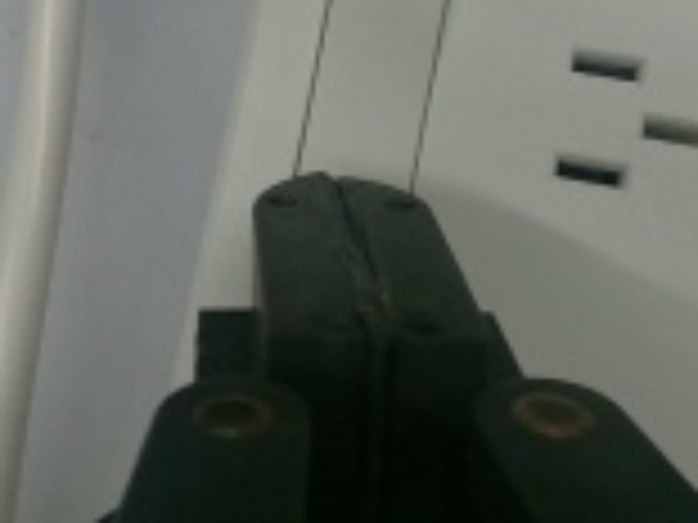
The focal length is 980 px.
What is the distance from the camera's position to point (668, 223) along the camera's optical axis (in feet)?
0.37

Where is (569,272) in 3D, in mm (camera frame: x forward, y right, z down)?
(112, 24, 1)

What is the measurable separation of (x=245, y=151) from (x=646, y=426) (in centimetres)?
5.4

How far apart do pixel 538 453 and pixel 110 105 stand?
0.09 metres

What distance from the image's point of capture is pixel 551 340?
11.2 centimetres

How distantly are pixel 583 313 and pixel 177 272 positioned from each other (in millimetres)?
56

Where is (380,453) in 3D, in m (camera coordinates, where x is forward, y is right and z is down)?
(0.077, 0.002, 0.015)

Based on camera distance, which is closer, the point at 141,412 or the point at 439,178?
the point at 439,178

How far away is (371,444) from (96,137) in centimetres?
7.9

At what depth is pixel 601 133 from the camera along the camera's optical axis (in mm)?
114

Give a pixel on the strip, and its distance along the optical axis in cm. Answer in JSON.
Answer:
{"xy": [686, 2], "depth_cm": 11.6}

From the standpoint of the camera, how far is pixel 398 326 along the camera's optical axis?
0.08 meters

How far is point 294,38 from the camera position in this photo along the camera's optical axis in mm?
115

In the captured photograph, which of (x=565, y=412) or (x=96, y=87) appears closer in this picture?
(x=565, y=412)

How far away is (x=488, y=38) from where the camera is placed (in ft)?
0.38

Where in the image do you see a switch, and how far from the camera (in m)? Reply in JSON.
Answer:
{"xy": [371, 69], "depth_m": 0.115}

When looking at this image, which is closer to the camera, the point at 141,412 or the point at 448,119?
the point at 448,119

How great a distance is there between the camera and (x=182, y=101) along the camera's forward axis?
13.9 centimetres

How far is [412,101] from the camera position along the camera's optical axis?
11.4 cm
